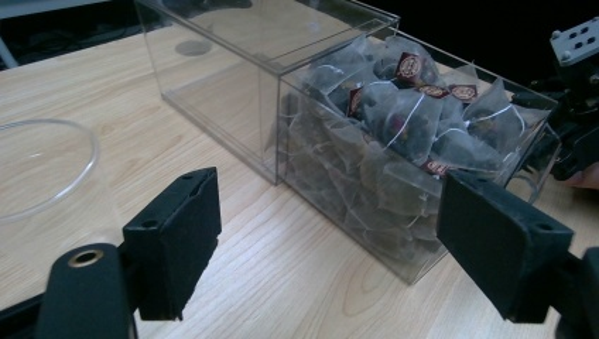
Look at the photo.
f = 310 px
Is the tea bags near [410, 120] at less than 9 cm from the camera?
No
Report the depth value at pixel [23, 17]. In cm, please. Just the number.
152.0
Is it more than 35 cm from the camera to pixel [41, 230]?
No
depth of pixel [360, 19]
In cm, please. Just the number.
29.2
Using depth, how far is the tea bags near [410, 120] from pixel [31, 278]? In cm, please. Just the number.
26.3
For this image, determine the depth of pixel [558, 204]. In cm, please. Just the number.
28.1
